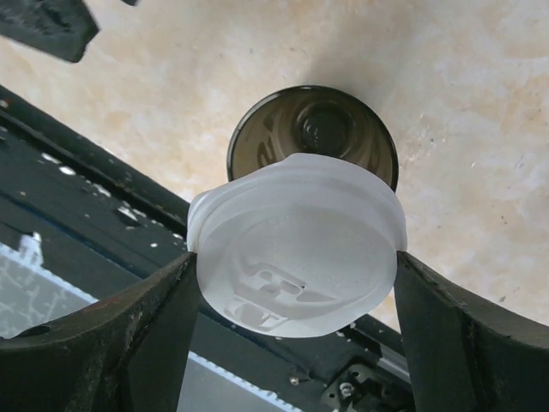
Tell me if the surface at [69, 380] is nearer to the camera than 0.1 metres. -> Yes
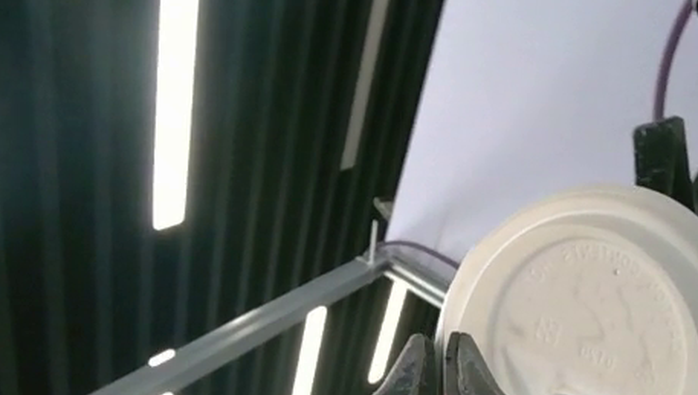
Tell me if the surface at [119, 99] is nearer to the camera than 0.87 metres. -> No
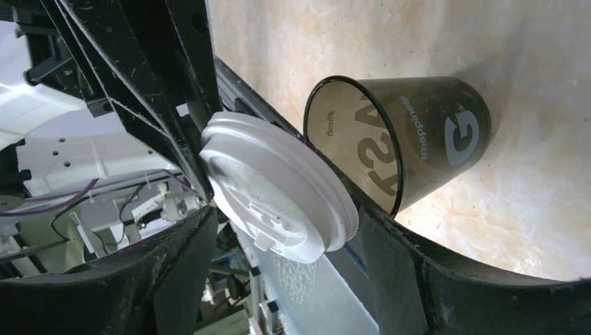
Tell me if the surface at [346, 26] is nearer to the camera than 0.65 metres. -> Yes
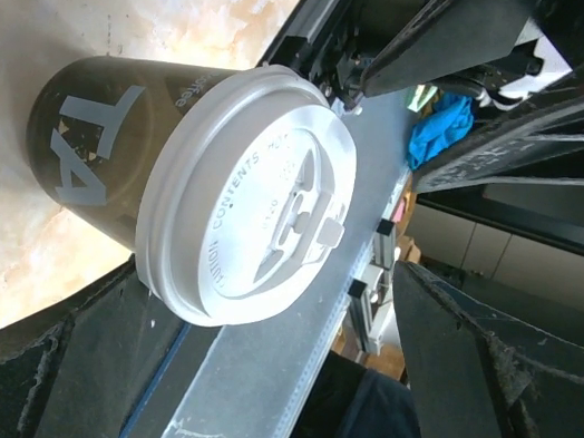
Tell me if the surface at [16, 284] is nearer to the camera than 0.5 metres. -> Yes
